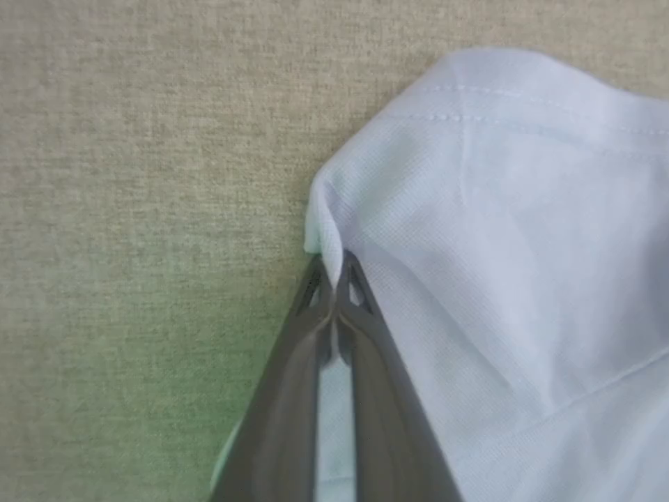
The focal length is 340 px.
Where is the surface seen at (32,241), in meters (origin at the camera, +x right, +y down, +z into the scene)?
(-0.077, -0.002, 0.081)

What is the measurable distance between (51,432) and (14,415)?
0.011 metres

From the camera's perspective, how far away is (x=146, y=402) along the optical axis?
0.296 ft

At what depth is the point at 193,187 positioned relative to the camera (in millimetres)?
86

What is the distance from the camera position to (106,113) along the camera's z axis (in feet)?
0.265

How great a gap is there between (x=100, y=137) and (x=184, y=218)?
0.029m

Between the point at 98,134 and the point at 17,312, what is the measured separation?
51 mm

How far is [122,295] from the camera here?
0.282 ft

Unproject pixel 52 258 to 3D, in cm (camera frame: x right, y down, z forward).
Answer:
(-7.2, 0.2, 8.2)

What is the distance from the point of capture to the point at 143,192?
0.084 m

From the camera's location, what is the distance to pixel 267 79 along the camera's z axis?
8.7cm

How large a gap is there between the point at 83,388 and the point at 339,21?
4.74 inches

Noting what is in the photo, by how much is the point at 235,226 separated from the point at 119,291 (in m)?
0.034

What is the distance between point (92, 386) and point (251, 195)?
0.066m

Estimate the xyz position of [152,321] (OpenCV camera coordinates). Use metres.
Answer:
(-0.048, 0.019, 0.088)

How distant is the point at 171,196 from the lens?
85 millimetres

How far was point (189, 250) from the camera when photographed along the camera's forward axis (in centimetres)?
8.7

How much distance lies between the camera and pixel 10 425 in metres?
0.087
